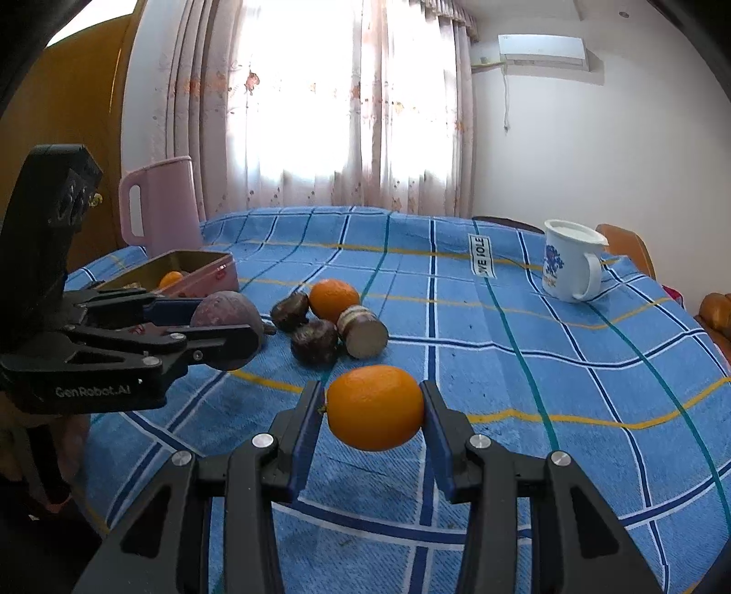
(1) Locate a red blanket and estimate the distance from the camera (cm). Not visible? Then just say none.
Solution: none
